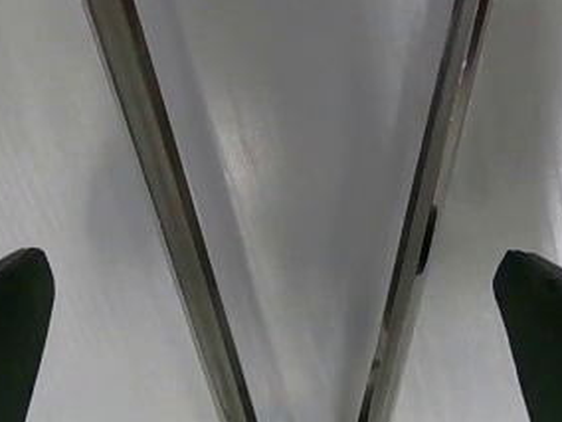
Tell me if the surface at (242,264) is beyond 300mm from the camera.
no
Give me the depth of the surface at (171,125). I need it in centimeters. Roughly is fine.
roughly 16cm
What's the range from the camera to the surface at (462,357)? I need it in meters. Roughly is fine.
roughly 0.17m
